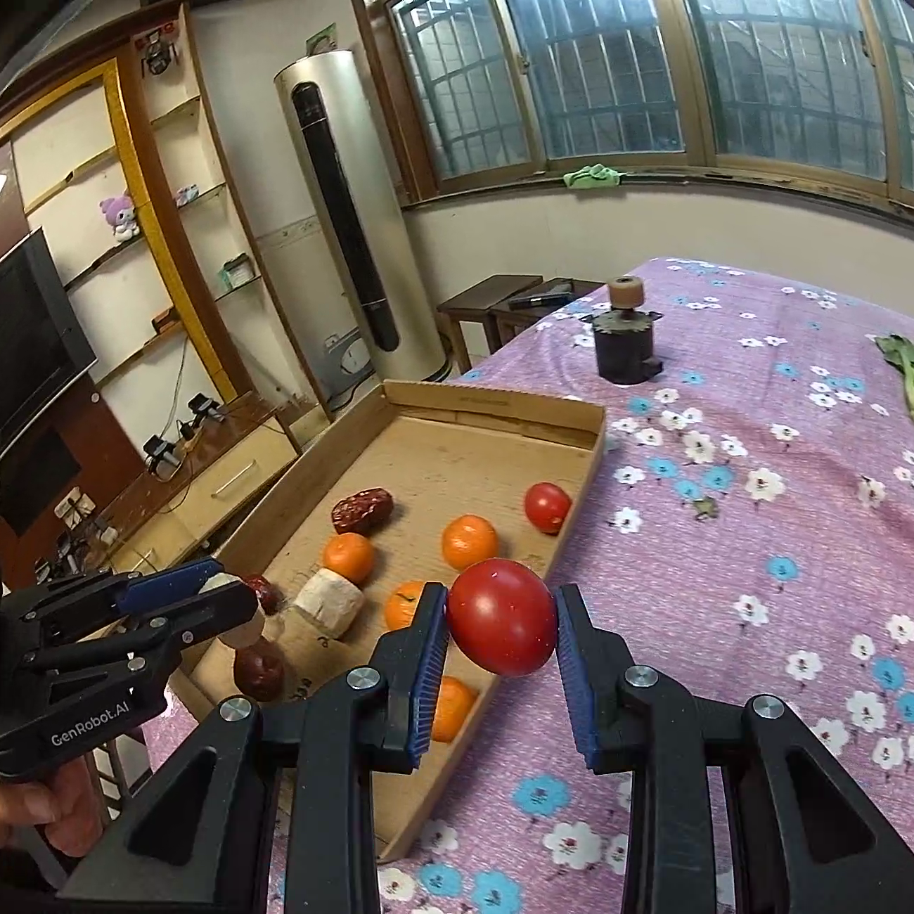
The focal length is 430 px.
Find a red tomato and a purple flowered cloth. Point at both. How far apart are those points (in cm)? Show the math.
Red tomato: at (500, 607), depth ≈ 10.4 cm
Purple flowered cloth: at (781, 382), depth ≈ 33.1 cm
Gap across the image ≈ 29.1 cm
Depth gap = 33.1 - 10.4 = 22.7 cm
Straight-line distance = √(gap across the image² + depth gap²) = √(29.1² + 22.7²) = 36.9 cm
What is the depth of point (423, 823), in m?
0.154
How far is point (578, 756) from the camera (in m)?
0.170
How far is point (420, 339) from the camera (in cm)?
193.4
